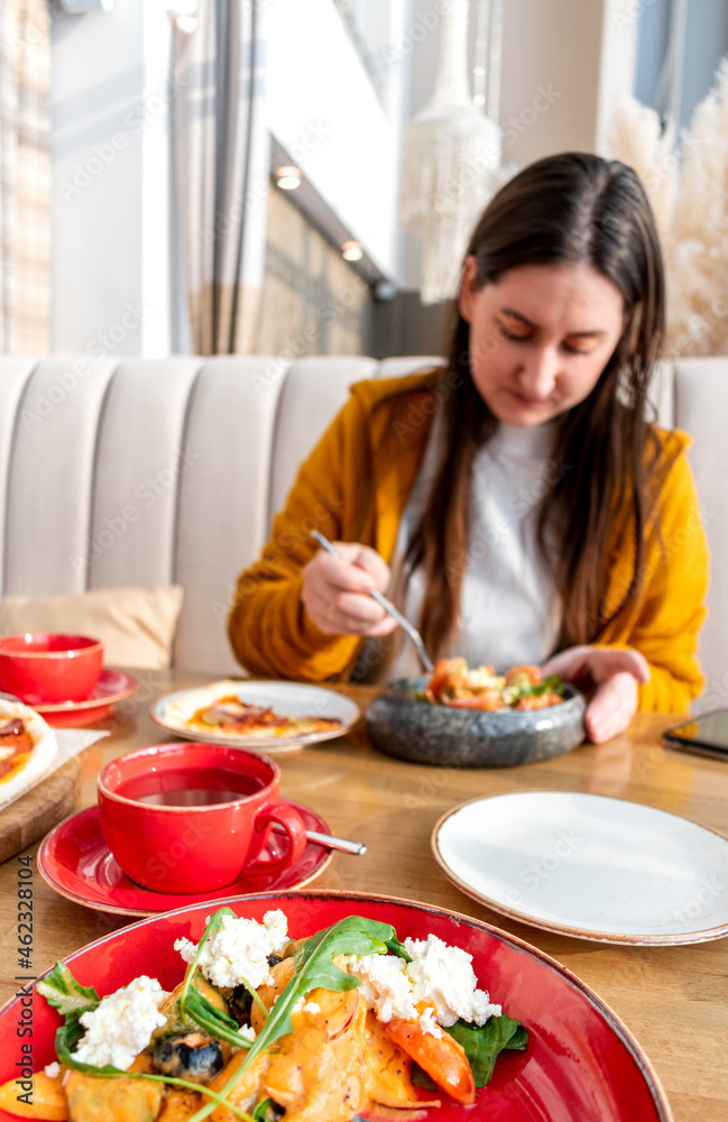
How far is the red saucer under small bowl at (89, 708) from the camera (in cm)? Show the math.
Endpoints: (48, 723), (133, 678)
Real size ≈ 10.9 cm
Apparent size = √((133 - 48)² + (723 - 678)²) = 96 px
Focal length ≈ 780 px
Depth = focal length × real size / apparent size = 780 × 10.9 / 96 = 88.6 cm
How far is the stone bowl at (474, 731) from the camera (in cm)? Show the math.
Endpoints: (364, 717), (584, 731)
Real size ≈ 21.5 cm
Apparent size = √((584 - 364)² + (731 - 717)²) = 220 px
Depth = focal length × real size / apparent size = 780 × 21.5 / 220 = 76.2 cm
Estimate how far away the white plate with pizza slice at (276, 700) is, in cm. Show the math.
Endpoints: (150, 712), (359, 717)
Real size ≈ 23.4 cm
Apparent size = √((359 - 150)² + (717 - 712)²) = 209 px
Depth = focal length × real size / apparent size = 780 × 23.4 / 209 = 87.3 cm
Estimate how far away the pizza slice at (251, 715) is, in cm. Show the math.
Endpoints: (165, 711), (340, 721)
Real size ≈ 19.2 cm
Apparent size = √((340 - 165)² + (721 - 711)²) = 175 px
Depth = focal length × real size / apparent size = 780 × 19.2 / 175 = 85.6 cm
